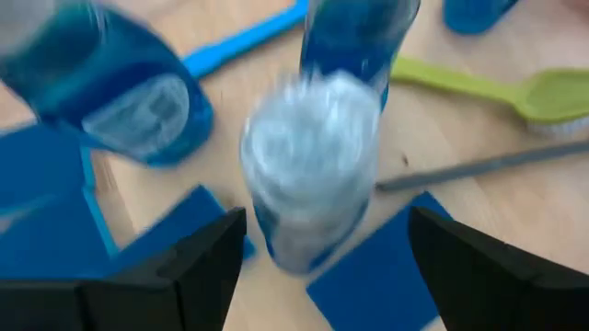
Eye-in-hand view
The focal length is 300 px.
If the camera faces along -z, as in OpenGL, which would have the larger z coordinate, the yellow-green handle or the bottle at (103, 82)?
the bottle
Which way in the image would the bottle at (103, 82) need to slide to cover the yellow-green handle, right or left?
right
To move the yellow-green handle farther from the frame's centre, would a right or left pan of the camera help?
left
